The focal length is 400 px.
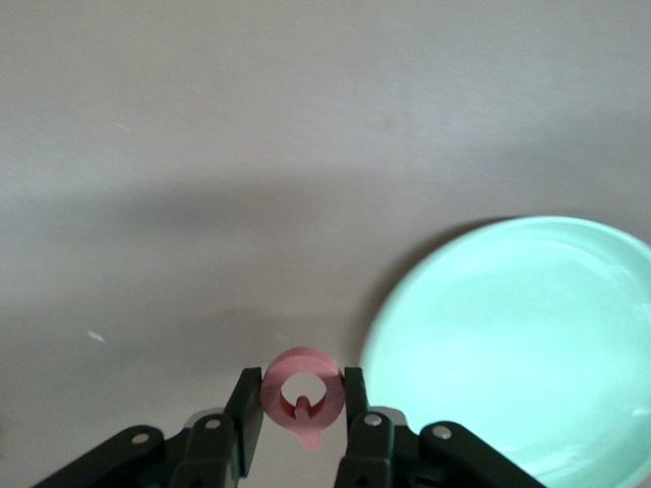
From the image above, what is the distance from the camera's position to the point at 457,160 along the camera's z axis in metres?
0.229

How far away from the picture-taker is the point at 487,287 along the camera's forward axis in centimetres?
23.8

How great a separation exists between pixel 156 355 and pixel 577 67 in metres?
0.304

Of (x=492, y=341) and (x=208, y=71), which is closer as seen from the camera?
(x=208, y=71)

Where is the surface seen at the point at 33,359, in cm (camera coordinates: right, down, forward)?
(-18.9, 7.3, 25.0)

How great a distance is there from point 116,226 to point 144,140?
54 millimetres

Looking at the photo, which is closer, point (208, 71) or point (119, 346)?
point (208, 71)

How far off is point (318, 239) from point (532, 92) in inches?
5.84

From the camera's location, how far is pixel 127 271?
0.786 feet

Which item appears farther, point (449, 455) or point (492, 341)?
point (492, 341)

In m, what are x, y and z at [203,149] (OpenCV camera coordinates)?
(-0.071, -0.055, 0.226)

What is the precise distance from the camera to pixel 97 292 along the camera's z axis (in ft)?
0.793

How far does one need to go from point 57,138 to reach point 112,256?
0.074 m

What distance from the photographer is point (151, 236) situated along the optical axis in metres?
0.235

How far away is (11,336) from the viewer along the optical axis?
0.809ft

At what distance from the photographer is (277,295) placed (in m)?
0.243

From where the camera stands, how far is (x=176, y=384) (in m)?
0.254
